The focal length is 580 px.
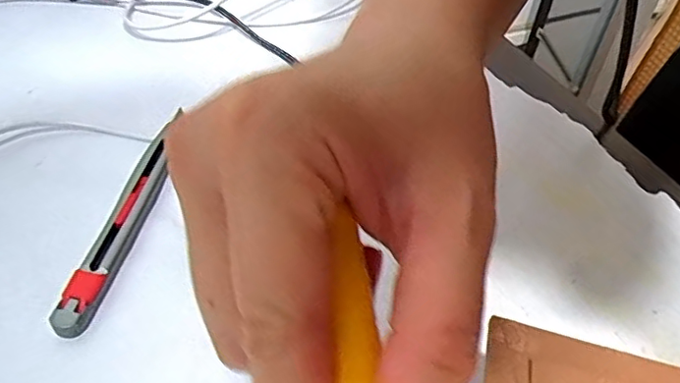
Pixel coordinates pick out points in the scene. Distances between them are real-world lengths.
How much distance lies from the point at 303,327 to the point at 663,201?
1.014 ft

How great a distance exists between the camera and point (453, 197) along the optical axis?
0.436 feet

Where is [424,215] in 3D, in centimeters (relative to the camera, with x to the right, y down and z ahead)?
(1.9, 0.6, 13.3)

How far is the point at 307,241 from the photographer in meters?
0.118

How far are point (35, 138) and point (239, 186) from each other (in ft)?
0.878

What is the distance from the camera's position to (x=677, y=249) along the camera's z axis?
329mm

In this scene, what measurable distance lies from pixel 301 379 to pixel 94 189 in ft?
0.849

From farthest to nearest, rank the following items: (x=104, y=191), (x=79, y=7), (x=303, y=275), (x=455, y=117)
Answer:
1. (x=79, y=7)
2. (x=104, y=191)
3. (x=455, y=117)
4. (x=303, y=275)

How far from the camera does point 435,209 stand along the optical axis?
0.434 feet

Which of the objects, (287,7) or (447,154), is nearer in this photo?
(447,154)

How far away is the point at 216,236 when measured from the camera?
0.130 metres

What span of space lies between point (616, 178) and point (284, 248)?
307 millimetres

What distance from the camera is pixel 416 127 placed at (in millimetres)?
134

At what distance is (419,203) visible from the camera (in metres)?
0.133

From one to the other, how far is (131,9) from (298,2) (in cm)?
13.1

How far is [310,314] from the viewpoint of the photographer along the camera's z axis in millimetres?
118

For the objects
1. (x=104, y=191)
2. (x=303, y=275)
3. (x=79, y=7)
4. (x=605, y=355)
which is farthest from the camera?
(x=79, y=7)

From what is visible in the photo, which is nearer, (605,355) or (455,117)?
(455,117)

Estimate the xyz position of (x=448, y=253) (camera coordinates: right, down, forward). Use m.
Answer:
(0.024, 0.014, 0.129)

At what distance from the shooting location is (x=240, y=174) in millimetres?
121

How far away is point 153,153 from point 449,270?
247 mm

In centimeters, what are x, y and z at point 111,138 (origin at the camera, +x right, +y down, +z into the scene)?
(-13.7, -3.1, 34.5)
